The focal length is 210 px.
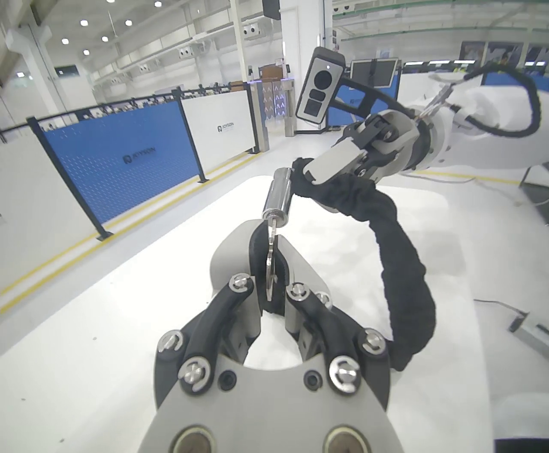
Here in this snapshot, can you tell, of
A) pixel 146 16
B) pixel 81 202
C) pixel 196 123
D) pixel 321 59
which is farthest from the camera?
pixel 146 16

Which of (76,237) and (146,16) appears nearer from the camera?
(76,237)

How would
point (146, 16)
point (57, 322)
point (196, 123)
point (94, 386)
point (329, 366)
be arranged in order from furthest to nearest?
point (146, 16), point (196, 123), point (57, 322), point (94, 386), point (329, 366)

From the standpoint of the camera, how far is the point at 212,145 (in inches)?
113.67

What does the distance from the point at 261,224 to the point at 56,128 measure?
241.5cm

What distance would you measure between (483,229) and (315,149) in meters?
2.600

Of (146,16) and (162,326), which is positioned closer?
(162,326)

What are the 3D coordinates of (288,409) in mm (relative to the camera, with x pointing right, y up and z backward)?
(5, -46, -52)

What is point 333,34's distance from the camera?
11.380 ft

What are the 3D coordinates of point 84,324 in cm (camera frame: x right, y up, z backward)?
(-28.8, -14.0, -30.0)

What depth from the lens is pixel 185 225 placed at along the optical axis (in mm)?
507

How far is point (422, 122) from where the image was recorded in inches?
7.61

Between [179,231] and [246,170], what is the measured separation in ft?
8.777

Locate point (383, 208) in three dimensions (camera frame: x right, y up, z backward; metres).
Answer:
(0.077, 0.017, -0.136)

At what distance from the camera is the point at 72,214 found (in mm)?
1813

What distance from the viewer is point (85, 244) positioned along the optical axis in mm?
1933

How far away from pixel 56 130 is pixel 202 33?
4.238 metres

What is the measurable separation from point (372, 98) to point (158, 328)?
391mm

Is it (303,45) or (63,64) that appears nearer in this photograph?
(303,45)

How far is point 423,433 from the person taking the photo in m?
0.162

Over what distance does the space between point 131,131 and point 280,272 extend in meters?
2.621

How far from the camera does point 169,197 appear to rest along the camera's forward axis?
2.593m

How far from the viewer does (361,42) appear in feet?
12.280
